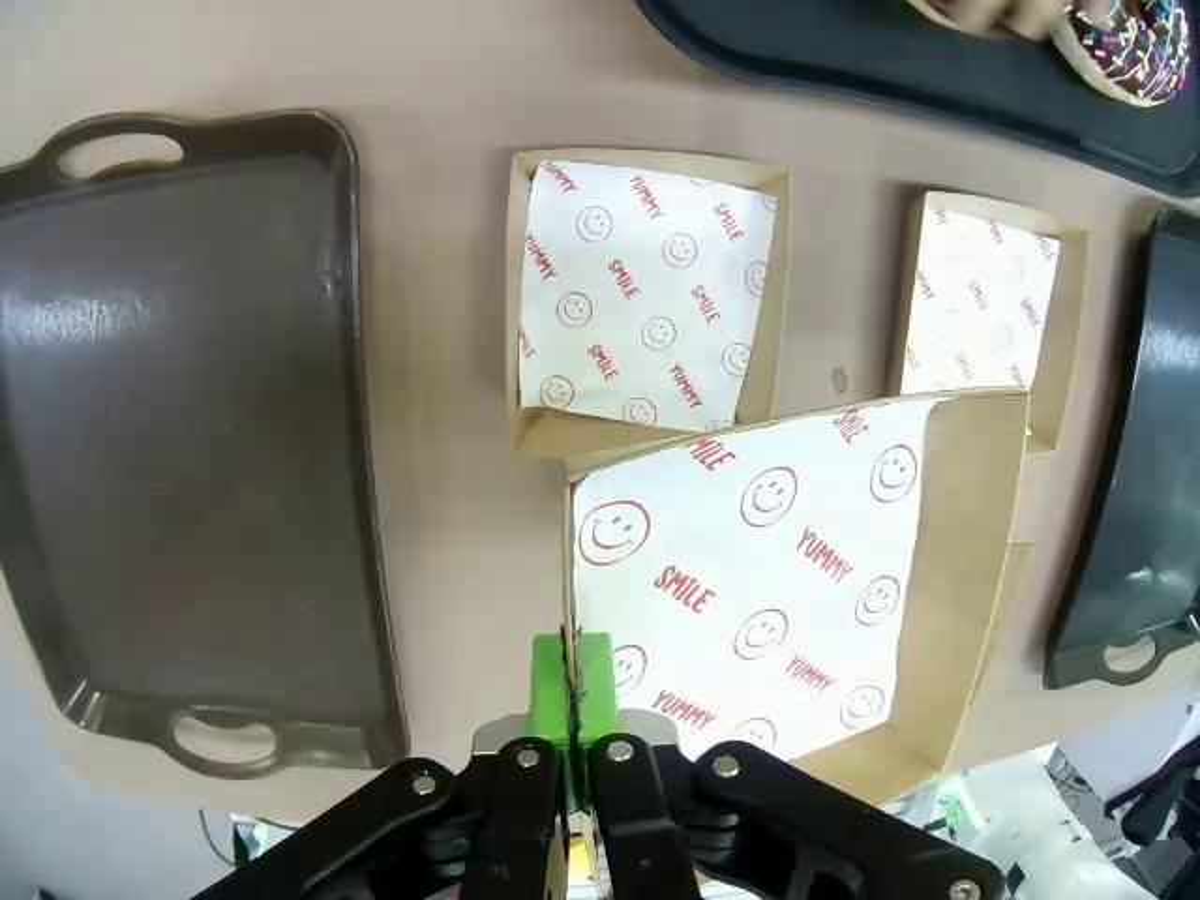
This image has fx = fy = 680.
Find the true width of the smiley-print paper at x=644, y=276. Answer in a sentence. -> From the image, the width of the smiley-print paper at x=644, y=276 is estimated at 12.4 cm.
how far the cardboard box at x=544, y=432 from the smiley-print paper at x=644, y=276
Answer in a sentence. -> distance from the cardboard box at x=544, y=432 to the smiley-print paper at x=644, y=276 is roughly 9.4 cm
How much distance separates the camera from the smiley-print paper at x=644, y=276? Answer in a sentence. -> The smiley-print paper at x=644, y=276 lies at roughly 33.4 cm from the camera.
